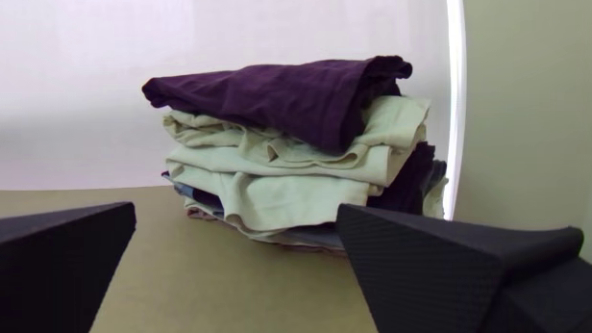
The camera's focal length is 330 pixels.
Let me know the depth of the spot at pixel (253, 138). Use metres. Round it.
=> 0.33 m.
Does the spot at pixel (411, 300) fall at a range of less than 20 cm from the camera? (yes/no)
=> Yes.
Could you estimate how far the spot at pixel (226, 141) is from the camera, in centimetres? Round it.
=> 37 cm.
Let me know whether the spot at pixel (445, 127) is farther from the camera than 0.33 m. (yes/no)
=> Yes.
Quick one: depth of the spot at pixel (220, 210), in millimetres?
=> 390 mm.
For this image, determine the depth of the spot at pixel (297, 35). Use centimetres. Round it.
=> 60 cm.
